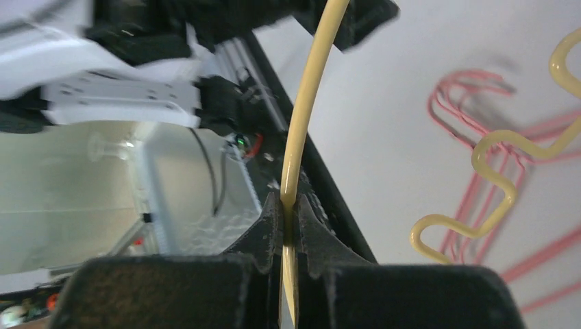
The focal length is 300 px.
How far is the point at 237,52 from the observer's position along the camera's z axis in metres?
0.65

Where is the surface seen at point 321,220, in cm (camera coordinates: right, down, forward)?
(4.7, 9.1, 48.3)

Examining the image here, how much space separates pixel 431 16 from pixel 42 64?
46.9cm

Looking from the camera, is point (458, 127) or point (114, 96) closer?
point (458, 127)

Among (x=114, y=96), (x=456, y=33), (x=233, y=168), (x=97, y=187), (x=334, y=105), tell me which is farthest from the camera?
(x=97, y=187)

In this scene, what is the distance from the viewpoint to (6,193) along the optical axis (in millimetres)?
852

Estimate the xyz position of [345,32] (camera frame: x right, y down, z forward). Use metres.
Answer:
(0.053, -0.132, 0.295)

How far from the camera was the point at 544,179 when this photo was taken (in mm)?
317

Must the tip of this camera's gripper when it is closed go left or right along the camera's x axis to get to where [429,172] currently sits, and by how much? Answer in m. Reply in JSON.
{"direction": "right", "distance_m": 0.183}

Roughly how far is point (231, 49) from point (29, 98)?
401 mm

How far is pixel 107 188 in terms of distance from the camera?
991 millimetres

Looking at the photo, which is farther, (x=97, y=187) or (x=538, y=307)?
(x=97, y=187)

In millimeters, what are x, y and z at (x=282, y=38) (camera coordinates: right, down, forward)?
(-20, -248, 578)

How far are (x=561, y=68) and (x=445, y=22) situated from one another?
0.470 ft

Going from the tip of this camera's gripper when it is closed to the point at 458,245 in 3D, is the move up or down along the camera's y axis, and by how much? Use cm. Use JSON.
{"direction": "down", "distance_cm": 8.2}

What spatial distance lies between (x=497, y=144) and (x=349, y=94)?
21.9 cm

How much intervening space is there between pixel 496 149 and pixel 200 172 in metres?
0.59

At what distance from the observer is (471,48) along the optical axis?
0.37 metres

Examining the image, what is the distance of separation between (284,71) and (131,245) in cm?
69.9

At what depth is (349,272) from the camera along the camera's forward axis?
33 mm

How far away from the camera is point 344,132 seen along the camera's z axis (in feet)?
1.56

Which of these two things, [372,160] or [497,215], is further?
[372,160]

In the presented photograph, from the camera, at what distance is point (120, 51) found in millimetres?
275

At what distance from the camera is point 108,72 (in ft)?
1.38

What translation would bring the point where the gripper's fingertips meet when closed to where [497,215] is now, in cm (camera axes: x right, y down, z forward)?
(23.6, 4.2, 18.7)

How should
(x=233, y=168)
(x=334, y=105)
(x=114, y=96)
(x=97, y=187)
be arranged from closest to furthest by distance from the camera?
(x=114, y=96), (x=334, y=105), (x=233, y=168), (x=97, y=187)

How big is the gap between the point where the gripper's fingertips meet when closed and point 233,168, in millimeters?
497
